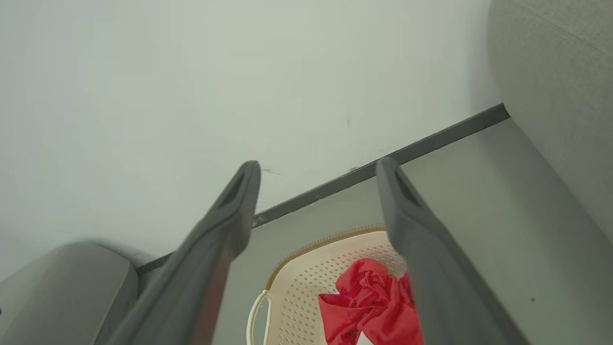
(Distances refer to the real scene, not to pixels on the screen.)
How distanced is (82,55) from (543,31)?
729 mm

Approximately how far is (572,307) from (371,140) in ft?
1.43

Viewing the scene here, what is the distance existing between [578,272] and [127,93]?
84.9cm

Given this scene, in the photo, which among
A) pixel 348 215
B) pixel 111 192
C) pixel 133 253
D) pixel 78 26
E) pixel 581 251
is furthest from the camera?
pixel 133 253

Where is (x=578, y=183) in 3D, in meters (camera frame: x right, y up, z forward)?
(0.303, -0.013, 0.320)

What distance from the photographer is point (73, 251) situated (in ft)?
3.34

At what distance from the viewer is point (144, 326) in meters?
0.06

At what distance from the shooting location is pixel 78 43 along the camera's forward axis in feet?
1.73

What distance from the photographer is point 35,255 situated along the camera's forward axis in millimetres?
1202

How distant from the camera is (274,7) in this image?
47.4 centimetres

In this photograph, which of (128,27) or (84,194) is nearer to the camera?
(128,27)

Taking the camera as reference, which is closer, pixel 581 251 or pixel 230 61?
pixel 581 251

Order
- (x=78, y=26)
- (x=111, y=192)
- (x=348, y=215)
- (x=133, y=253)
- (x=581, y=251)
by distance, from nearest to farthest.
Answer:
(x=581, y=251) → (x=78, y=26) → (x=348, y=215) → (x=111, y=192) → (x=133, y=253)

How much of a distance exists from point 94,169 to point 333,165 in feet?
2.15

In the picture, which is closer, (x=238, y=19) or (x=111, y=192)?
(x=238, y=19)

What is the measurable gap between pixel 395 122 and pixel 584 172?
37.1 cm

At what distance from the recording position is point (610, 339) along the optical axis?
0.35 m

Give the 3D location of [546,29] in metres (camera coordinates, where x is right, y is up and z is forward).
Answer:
(0.237, 0.141, 0.276)

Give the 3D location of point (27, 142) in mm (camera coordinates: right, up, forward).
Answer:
(-726, 77, 727)

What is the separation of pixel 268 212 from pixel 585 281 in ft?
2.29

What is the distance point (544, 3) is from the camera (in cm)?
28.2

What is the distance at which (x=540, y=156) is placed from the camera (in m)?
0.53

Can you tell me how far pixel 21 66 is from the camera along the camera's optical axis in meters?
0.56
